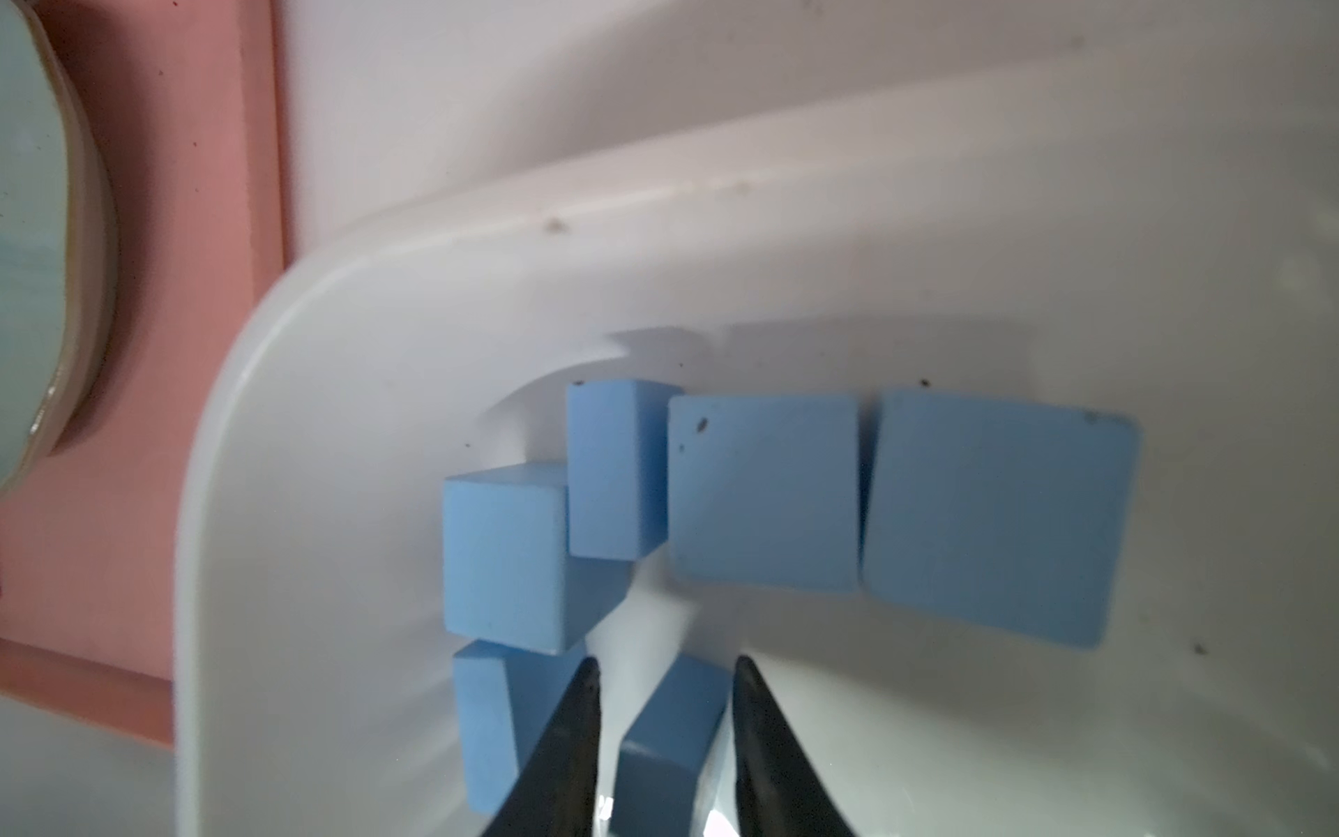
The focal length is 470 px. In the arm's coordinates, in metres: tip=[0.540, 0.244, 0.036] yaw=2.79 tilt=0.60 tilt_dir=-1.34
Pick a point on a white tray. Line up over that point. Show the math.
White tray: pixel (238, 436)
Where the gripper would land: (668, 681)
Gap right in the picture ≈ -0.051 m
Gap up in the picture ≈ 0.046 m
Picture right, in the arm's axes = (cos(yaw), sin(yaw)) = (cos(2.79), sin(2.79)) = (-0.939, 0.344)
Picture up, in the arm's axes = (-sin(yaw), cos(yaw)) = (-0.344, -0.939)
Move = gap right × picture right + gap up × picture up = -0.051 × (-0.939, 0.344) + 0.046 × (-0.344, -0.939) = (0.032, -0.061) m
Target = tip + move = (0.540, 0.244) + (0.032, -0.061) = (0.572, 0.183) m
Length of the move = √(0.032² + (-0.061)²) = 0.069 m
Lined up before moving (within 0.02 m)? 0.069 ≥ 0.02, so no
